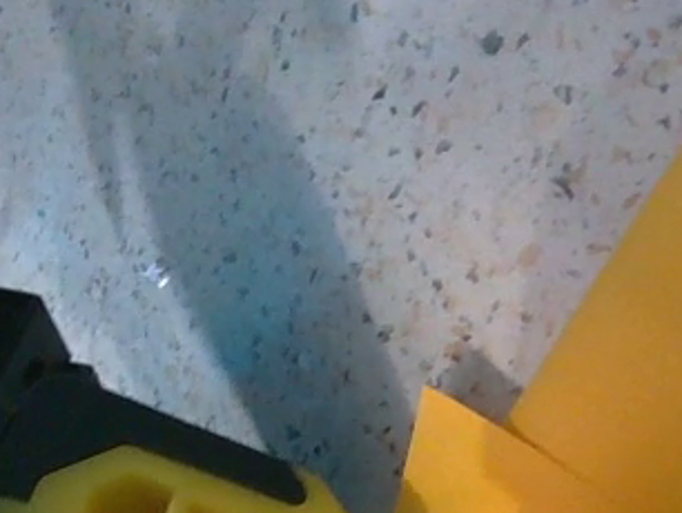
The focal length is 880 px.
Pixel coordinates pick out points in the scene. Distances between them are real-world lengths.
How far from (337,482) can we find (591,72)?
7.8cm

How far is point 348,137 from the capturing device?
147 mm

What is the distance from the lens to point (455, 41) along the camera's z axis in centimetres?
13.0

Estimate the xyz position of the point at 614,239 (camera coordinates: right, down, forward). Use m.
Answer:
(0.034, -0.002, 0.108)

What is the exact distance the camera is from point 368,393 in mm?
141

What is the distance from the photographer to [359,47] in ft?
0.478

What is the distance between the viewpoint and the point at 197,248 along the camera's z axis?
18.2 cm

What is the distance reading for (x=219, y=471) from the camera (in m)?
0.119

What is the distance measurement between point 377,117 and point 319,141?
0.048ft

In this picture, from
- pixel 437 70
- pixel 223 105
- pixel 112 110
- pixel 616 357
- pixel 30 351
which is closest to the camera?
pixel 616 357

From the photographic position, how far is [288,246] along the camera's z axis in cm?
15.9

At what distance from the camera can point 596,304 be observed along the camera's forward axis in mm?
109

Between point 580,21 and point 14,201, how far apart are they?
189 mm

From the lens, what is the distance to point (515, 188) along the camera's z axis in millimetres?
120

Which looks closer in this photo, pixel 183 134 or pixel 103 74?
pixel 183 134

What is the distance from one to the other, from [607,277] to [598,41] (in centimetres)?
3.0

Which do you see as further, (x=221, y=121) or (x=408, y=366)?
(x=221, y=121)

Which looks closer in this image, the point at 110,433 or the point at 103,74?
the point at 110,433

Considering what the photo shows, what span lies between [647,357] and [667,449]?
0.011 m

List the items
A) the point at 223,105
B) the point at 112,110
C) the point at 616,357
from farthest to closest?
1. the point at 112,110
2. the point at 223,105
3. the point at 616,357

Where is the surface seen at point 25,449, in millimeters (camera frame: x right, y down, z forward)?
(-40, 25, 113)

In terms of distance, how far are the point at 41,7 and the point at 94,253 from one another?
7.3 cm

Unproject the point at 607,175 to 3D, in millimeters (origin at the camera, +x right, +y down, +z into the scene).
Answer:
(34, -10, 109)
